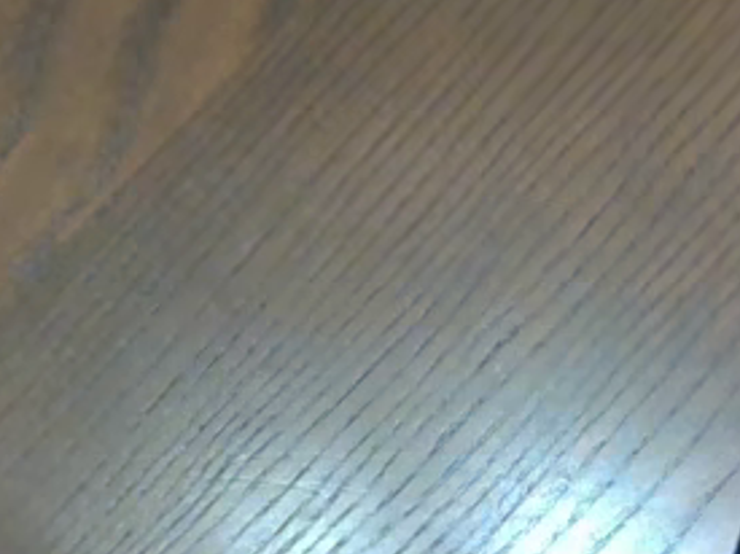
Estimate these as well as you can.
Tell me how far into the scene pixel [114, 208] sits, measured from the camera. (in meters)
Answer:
0.191 meters
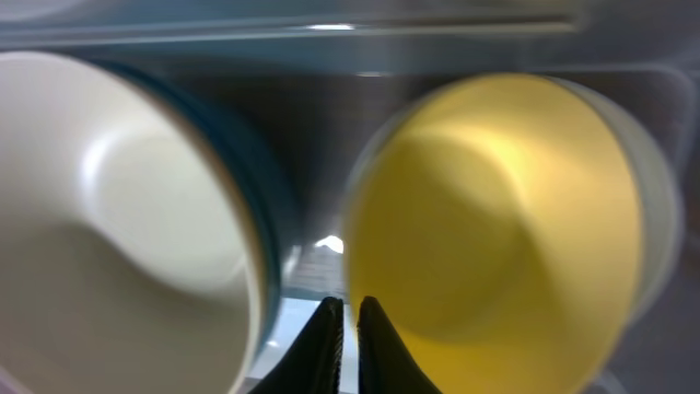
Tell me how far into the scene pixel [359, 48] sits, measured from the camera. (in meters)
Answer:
0.189 meters
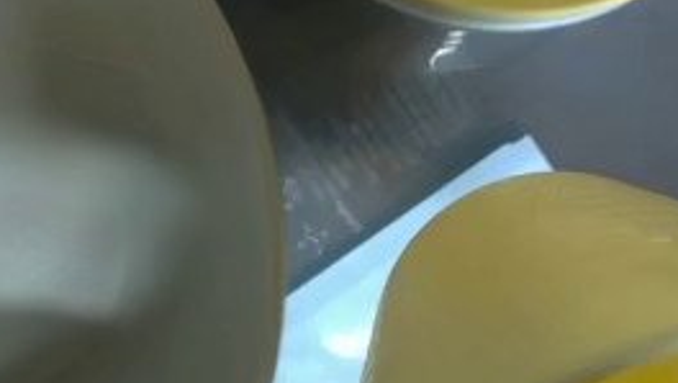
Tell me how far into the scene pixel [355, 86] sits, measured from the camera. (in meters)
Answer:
0.228 meters
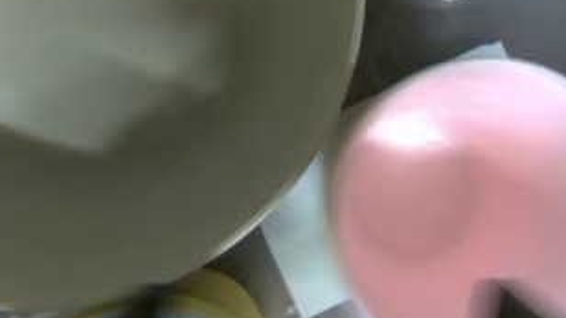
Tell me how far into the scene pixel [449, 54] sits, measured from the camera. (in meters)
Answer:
0.246 meters
